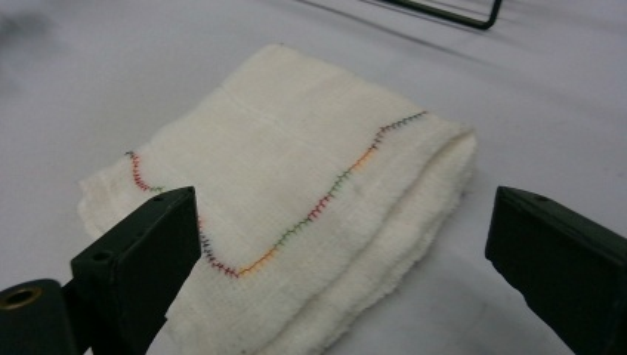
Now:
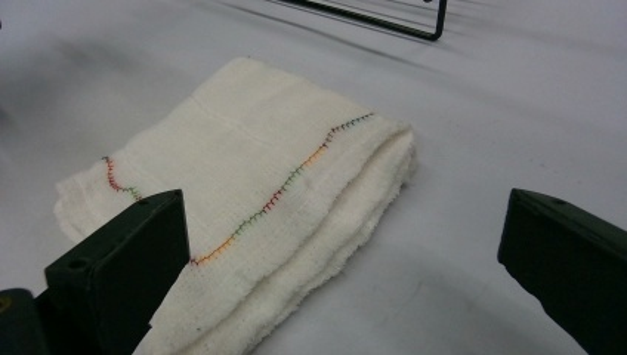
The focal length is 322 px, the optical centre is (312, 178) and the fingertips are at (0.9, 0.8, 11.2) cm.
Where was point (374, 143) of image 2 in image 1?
[432, 147]
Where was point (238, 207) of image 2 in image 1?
[280, 214]
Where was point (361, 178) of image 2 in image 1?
[417, 185]
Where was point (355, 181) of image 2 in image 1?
[411, 189]
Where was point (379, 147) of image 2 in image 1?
[438, 151]
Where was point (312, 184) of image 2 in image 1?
[362, 190]
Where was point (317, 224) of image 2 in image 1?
[369, 236]
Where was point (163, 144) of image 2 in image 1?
[192, 139]
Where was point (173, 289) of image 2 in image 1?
[212, 303]
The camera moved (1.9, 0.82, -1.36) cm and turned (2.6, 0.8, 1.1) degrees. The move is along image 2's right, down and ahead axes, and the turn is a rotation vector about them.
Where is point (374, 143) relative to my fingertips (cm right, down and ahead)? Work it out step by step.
Match in image 1: (432, 147)
Lens distortion: small
Corrected for the turn = (432, 147) rotated by (-2.6, -0.8, -1.1) degrees = (426, 160)
Shift in x = 426 − 374 = 52 px
Pixels from centre = 426 − 312 = 114 px
Depth = (focal length × move right − pixels from centre × move ahead) ÷ shift = (322 × 1.9 − 114 × (-1.36)) ÷ 52 = (611.8 − (-155.04)) ÷ 52 = 766.84 ÷ 52 = 14.7 cm
Right of the camera = (x − centre x) × depth ÷ focal length = (374 − 312) × 14.7 ÷ 322 = 2.8 cm
Down from the camera = (y − centre y) × depth ÷ focal length = (143 − 178) × 14.7 ÷ 322 = -1.6 cm
From the fingertips = (right, down, depth) − fingertips = (2.8, -1.6, 14.7) − (0.9, 0.8, 11.2) = (1.9, -2.4, 3.5) cm
Between the fingers? no
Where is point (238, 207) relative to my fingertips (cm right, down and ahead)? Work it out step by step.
Match in image 1: (280, 214)
Lens distortion: small
Corrected for the turn = (280, 214) rotated by (-2.6, -0.8, -1.1) degrees = (276, 230)
Shift in x = 276 − 238 = 38 px
Pixels from centre = 276 − 312 = -36 px
Depth = (focal length × move right − pixels from centre × move ahead) ÷ shift = (322 × 1.9 − (-36) × (-1.36)) ÷ 38 = (611.8 − 48.96) ÷ 38 = 562.84 ÷ 38 = 14.8 cm
Right of the camera = (x − centre x) × depth ÷ focal length = (238 − 312) × 14.8 ÷ 322 = -3.4 cm
Down from the camera = (y − centre y) × depth ÷ focal length = (207 − 178) × 14.8 ÷ 322 = 1.3 cm
From the fingertips = (right, down, depth) − fingertips = (-3.4, 1.3, 14.8) − (0.9, 0.8, 11.2) = (-4.3, 0.5, 3.6) cm
Between the fingers? no
